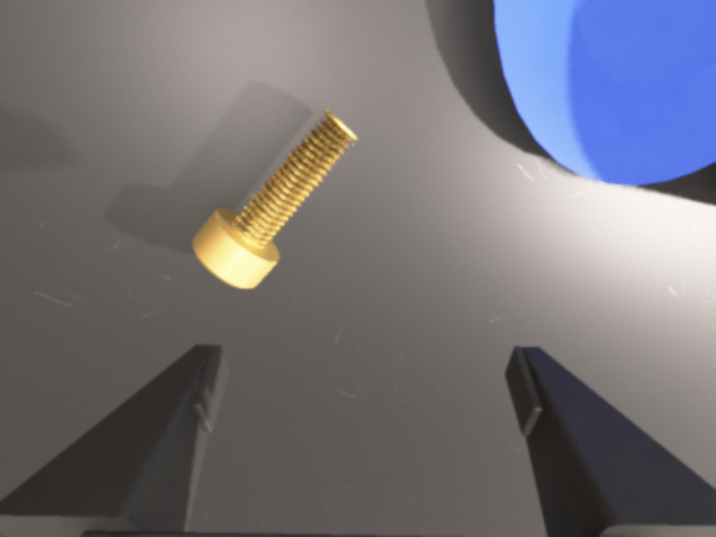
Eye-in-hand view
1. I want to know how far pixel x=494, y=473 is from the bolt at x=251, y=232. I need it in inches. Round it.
11in
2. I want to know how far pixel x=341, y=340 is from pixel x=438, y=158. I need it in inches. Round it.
4in
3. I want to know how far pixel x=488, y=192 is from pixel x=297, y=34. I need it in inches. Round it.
4in
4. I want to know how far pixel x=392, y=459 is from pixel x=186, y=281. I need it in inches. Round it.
7in
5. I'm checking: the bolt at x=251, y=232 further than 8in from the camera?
no
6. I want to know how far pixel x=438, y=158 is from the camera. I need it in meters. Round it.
0.19m
